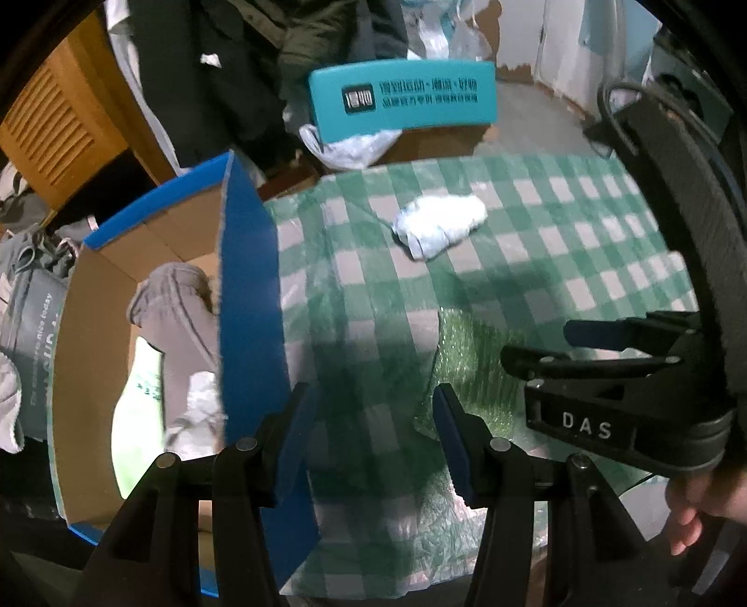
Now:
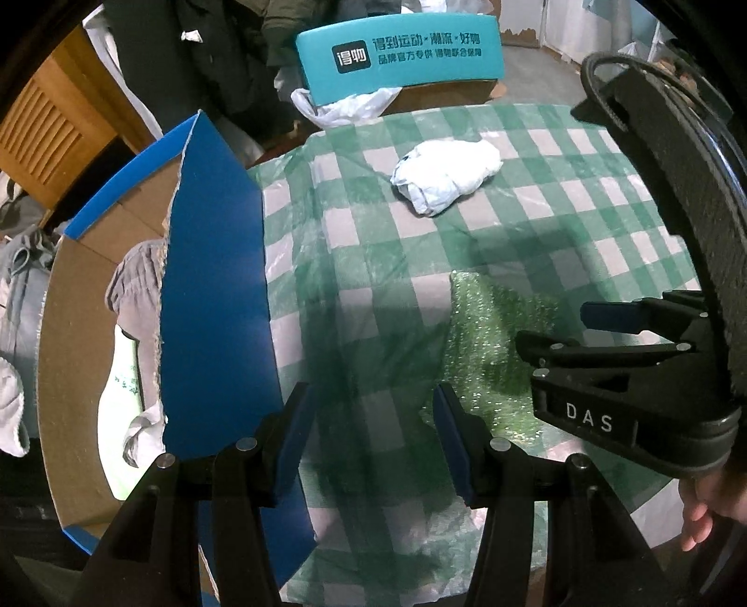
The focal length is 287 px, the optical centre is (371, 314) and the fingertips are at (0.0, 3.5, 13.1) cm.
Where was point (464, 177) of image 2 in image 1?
[454, 229]
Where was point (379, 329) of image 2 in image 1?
[380, 353]
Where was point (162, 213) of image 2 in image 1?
[189, 239]
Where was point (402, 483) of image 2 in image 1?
[398, 481]
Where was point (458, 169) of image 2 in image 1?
[449, 221]
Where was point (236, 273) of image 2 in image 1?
[254, 299]
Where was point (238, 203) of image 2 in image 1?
[258, 237]
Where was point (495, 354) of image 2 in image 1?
[473, 376]
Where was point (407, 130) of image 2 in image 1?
[407, 179]
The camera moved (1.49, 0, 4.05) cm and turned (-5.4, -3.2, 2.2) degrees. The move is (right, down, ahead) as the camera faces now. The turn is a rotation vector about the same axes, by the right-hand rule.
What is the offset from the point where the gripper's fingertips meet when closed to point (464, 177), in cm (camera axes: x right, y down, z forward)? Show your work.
Match in image 1: (454, 229)
Lens distortion: too large to triangulate
Depth ≈ 18.4 cm
Right of the camera ≈ 6.7 cm
Down from the camera ≈ -10.0 cm
Offset = (right, down, depth) − fingertips = (6.7, -10.0, 18.4) − (0.0, 3.5, 13.1) = (6.7, -13.5, 5.3) cm
Between the fingers? no
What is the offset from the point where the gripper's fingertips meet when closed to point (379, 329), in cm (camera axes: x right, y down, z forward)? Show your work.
Match in image 1: (380, 353)
Lens distortion: small
Without the rotation = (380, 353) rotated by (5.4, 3.2, -2.2) degrees = (397, 325)
Shift in x = 397 − 379 = 18 px
Pixels from centre = 397 − 371 = 26 px
Depth = (focal length × move right − pixels from centre × move ahead) ÷ shift = (287 × 1.49 − 26 × 4.05) ÷ 18 = (427.63 − 105.3) ÷ 18 = 322.33 ÷ 18 = 17.9 cm
Right of the camera = (x − centre x) × depth ÷ focal length = (379 − 371) × 17.9 ÷ 287 = 0.5 cm
Down from the camera = (y − centre y) × depth ÷ focal length = (329 − 314) × 17.9 ÷ 287 = 0.9 cm
Offset = (right, down, depth) − fingertips = (0.5, 0.9, 17.9) − (0.0, 3.5, 13.1) = (0.5, -2.6, 4.8) cm
Between the fingers? no
